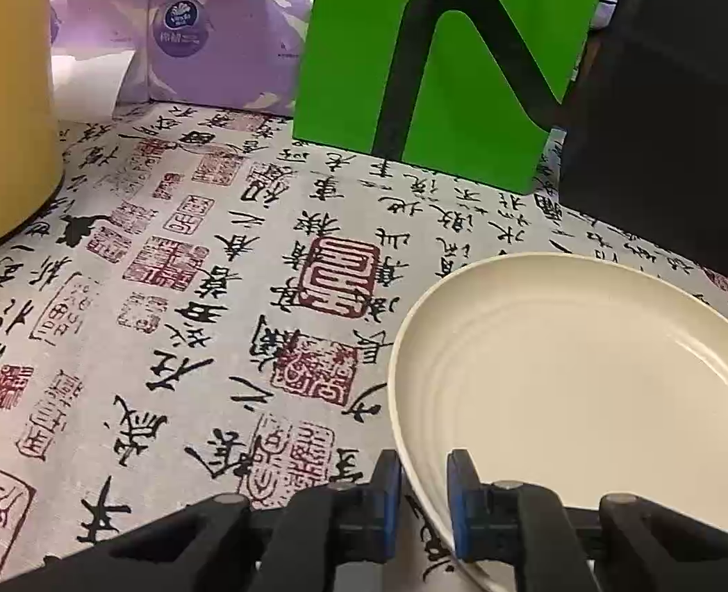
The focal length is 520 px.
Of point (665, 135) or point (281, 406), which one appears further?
point (665, 135)

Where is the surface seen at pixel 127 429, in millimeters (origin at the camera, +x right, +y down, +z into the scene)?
(-87, 46, 171)

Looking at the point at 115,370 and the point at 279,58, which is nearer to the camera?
the point at 115,370

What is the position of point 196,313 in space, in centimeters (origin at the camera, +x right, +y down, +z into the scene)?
(-7.3, 0.7, 21.8)

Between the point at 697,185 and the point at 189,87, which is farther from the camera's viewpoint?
the point at 189,87

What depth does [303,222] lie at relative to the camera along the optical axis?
10.98 inches

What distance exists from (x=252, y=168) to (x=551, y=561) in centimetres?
27.8

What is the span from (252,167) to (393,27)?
12.4cm

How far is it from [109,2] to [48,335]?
269mm

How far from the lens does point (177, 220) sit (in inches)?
10.44

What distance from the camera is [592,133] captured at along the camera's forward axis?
31.5 centimetres

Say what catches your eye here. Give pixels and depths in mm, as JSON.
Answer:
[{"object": "table", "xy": [151, 317], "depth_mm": 212}]

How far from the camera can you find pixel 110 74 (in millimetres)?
321

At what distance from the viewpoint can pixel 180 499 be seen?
0.511ft

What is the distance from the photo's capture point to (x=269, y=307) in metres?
0.23

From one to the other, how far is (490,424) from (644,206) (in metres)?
0.24

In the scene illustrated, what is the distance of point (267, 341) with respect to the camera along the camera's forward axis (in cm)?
21.4

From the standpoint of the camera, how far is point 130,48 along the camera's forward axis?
13.30 inches
